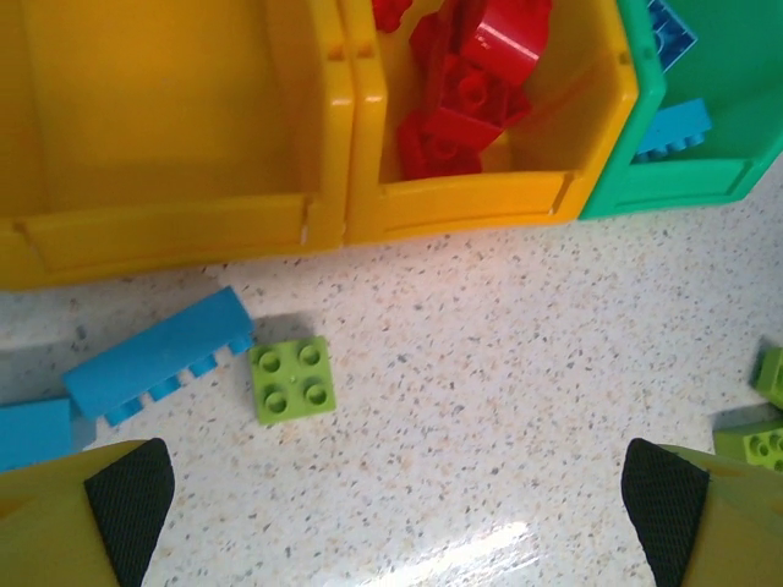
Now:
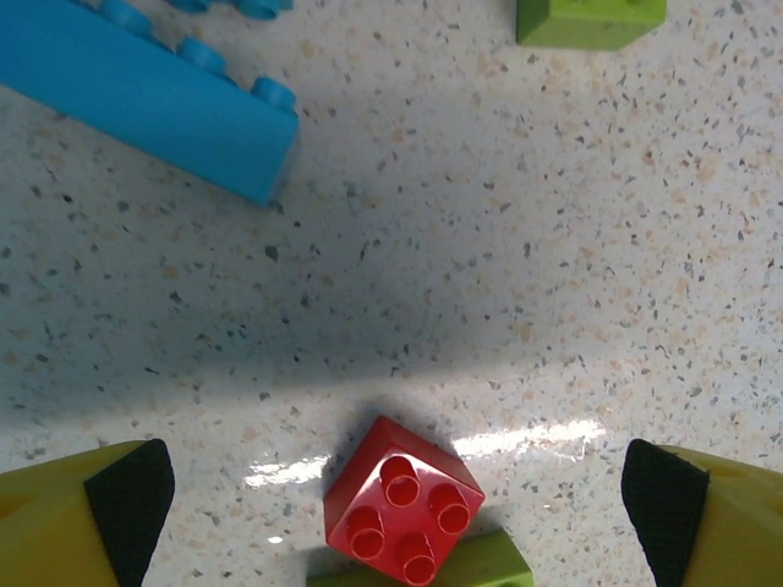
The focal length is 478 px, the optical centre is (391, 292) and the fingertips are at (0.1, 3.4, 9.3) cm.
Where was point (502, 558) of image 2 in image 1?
out of view
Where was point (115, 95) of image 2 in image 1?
out of view
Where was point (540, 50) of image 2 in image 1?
[274, 422]
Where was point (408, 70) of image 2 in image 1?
[183, 456]
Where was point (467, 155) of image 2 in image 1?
[234, 500]
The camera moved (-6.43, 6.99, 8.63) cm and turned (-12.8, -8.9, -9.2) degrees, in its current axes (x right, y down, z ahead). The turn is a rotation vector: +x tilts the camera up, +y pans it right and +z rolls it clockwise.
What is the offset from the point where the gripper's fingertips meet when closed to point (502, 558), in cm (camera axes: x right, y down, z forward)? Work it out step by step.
In image 1: out of view, so can't triangulate
Depth by eye ≈ 13.9 cm
Right of the camera = (x - centre x) * depth / focal length = (502 - 391) * 13.9 / 478 = 3.2 cm
Down from the camera = (y - centre y) * depth / focal length = (558 - 292) * 13.9 / 478 = 7.7 cm
Offset = (right, down, depth) - fingertips = (3.2, 7.7, 13.9) - (0.1, 3.4, 9.3) = (3.1, 4.3, 4.6) cm
Between the fingers? no
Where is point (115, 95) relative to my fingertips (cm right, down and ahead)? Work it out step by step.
In image 1: out of view, so can't triangulate
Depth by eye ≈ 8.9 cm
Right of the camera = (x - centre x) * depth / focal length = (115 - 391) * 8.9 / 478 = -5.1 cm
Down from the camera = (y - centre y) * depth / focal length = (95 - 292) * 8.9 / 478 = -3.7 cm
Offset = (right, down, depth) - fingertips = (-5.1, -3.7, 8.9) - (0.1, 3.4, 9.3) = (-5.2, -7.1, -0.4) cm
Between the fingers? no
